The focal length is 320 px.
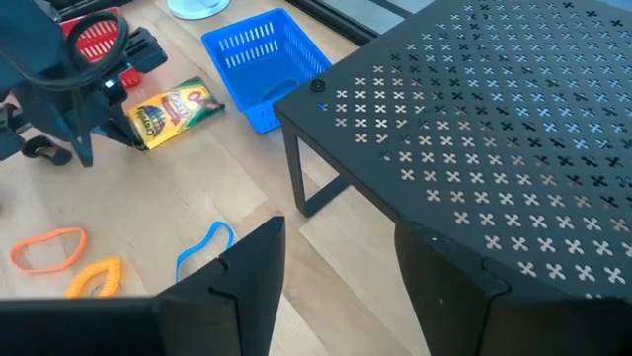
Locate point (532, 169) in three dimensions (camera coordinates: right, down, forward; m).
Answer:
(0.109, -0.003, 0.158)

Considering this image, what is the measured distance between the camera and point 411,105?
186 mm

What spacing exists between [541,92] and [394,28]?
10.2 cm

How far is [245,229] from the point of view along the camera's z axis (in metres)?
0.32

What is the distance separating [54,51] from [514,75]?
0.34 metres

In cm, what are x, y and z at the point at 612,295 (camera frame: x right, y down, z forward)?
(11.7, 4.7, 12.5)

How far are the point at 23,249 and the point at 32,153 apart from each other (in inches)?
4.58

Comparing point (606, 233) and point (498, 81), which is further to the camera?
point (498, 81)

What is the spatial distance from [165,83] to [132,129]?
0.10 m

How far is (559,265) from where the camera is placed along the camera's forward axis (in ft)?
0.43

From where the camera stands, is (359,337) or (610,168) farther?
(359,337)

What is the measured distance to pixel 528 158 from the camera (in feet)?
0.53

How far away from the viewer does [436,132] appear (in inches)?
6.87

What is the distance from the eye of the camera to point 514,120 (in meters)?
0.18

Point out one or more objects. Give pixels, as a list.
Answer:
- mesh rack (494, 129)

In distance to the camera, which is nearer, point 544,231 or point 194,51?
point 544,231

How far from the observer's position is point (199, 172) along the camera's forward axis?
35.6 centimetres

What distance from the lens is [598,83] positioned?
18.7 cm
